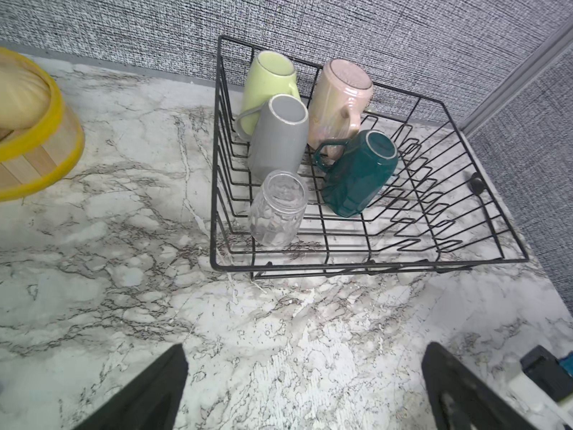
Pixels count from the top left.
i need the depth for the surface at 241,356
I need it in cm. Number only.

27.6

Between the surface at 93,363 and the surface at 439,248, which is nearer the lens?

surface at 93,363

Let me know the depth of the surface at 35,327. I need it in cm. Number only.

24.2

